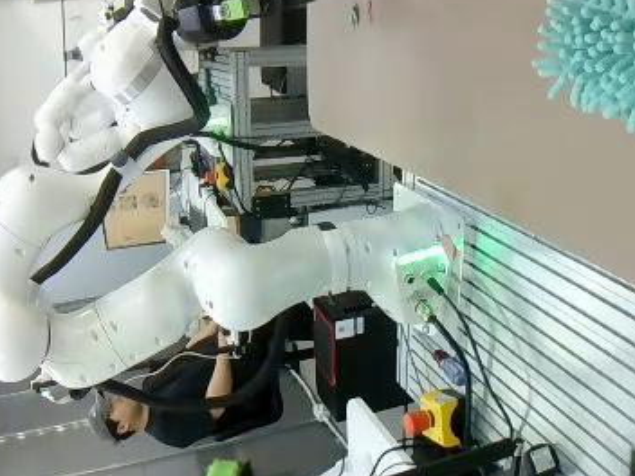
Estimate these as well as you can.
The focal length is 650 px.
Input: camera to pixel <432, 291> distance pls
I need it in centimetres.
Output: 99.9 centimeters
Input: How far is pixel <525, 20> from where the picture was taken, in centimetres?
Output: 55.1 centimeters
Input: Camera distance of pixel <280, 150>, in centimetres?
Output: 272.8 centimeters
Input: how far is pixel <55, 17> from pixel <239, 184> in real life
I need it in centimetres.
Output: 426.8 centimeters
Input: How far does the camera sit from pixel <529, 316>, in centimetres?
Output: 83.4 centimeters
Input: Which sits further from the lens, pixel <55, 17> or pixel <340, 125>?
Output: Pixel <55, 17>
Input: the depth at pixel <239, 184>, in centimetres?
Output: 238.1 centimeters
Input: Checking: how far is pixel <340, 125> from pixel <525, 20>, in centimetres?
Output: 48.0 centimeters
